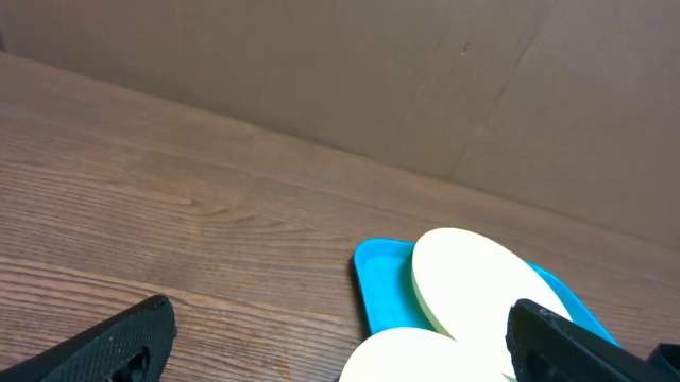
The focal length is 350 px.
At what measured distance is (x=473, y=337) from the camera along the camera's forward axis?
1.078 ft

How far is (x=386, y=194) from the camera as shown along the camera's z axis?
53.8cm

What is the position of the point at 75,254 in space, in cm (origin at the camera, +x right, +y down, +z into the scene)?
(-21.3, 5.0, 27.4)

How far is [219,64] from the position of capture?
21.55 inches

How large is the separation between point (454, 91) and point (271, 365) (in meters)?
0.51

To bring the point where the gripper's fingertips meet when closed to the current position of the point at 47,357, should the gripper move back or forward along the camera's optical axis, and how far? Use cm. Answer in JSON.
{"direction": "back", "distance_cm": 3.5}

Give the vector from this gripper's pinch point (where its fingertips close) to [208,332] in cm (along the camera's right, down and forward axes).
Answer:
(-9.8, 7.1, 16.1)

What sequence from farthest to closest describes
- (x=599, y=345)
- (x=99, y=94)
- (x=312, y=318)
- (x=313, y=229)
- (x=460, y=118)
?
(x=460, y=118)
(x=99, y=94)
(x=313, y=229)
(x=312, y=318)
(x=599, y=345)

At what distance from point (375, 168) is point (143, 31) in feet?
1.39

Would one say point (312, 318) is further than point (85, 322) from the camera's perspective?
Yes

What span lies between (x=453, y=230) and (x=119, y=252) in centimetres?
35.0

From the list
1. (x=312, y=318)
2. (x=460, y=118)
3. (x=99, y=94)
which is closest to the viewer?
(x=312, y=318)

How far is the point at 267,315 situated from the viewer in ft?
0.94

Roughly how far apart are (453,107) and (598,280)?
36.1 cm

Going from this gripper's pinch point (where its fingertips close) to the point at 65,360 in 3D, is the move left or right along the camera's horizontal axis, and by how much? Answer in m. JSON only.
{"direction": "left", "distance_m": 0.047}

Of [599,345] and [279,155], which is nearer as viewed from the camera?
[599,345]

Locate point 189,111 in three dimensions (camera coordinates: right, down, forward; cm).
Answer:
(-24.3, -12.9, 55.1)

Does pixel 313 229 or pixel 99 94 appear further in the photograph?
pixel 99 94

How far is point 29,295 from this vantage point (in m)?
0.23

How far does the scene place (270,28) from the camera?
1.704 feet

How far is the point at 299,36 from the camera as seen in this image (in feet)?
1.73

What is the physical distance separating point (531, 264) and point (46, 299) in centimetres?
52.4

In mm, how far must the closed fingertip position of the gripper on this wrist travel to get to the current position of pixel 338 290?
249

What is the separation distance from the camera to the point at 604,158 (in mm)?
667

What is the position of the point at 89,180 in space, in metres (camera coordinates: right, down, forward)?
(-0.255, -0.011, 0.347)

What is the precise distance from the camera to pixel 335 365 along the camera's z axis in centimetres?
26.9

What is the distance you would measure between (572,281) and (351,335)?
0.39 metres
